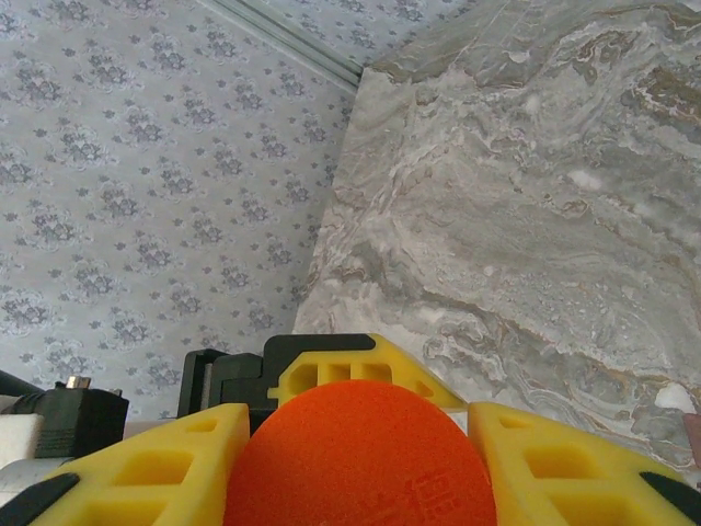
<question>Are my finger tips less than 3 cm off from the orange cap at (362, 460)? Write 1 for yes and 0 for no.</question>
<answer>1</answer>
